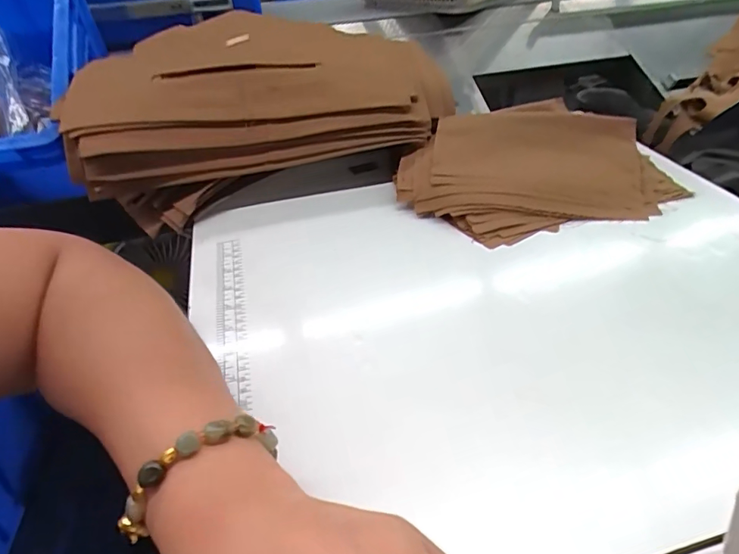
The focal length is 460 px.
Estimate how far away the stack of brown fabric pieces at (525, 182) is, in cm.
49.1
